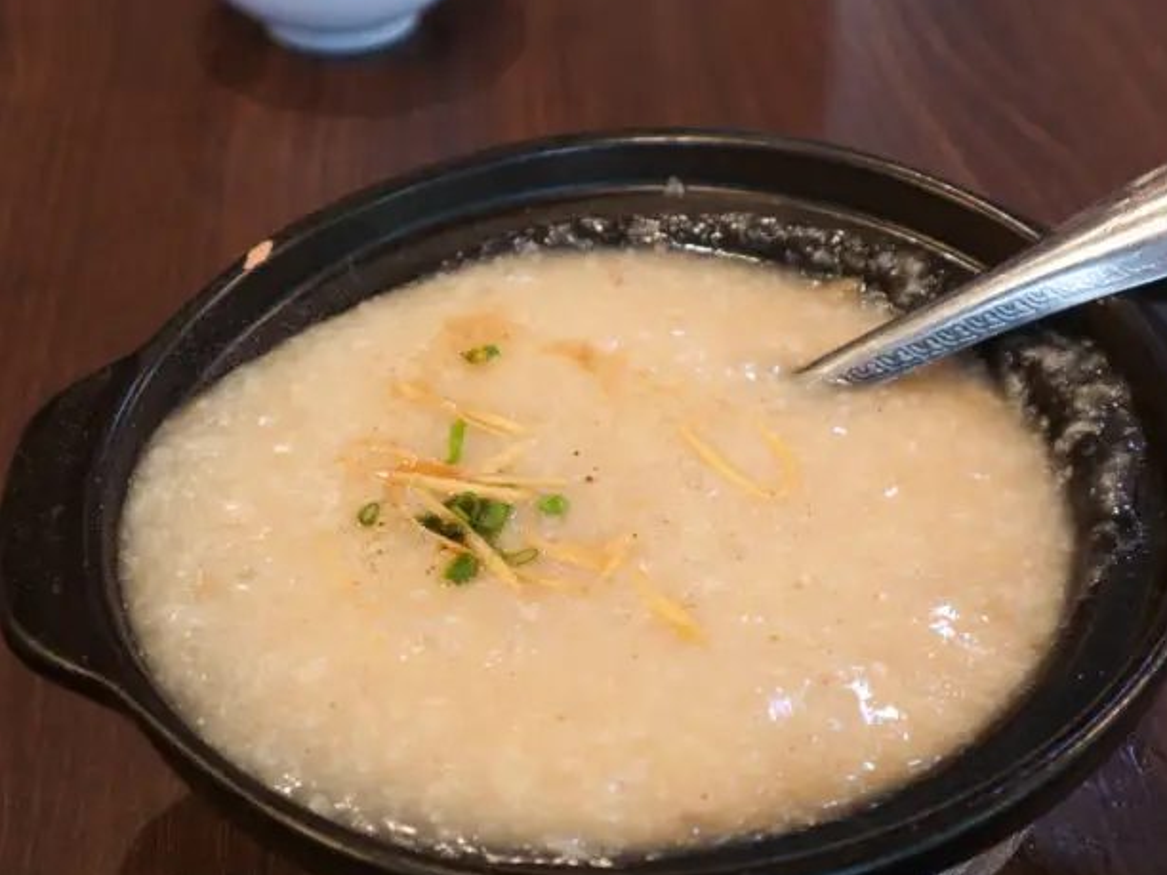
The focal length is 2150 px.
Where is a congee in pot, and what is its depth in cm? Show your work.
Position in the image: (592, 555)
Edges: (122, 563), (1068, 555)
Size in the image = √((1068 - 122)² + (563 - 555)²) = 946 px
Physical size ≈ 20.3 cm
Depth = focal length × physical size / size in the image = 2150 × 20.3 / 946 = 46.1 cm
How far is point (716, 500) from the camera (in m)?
0.475
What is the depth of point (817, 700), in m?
0.437
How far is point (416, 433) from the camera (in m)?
0.493
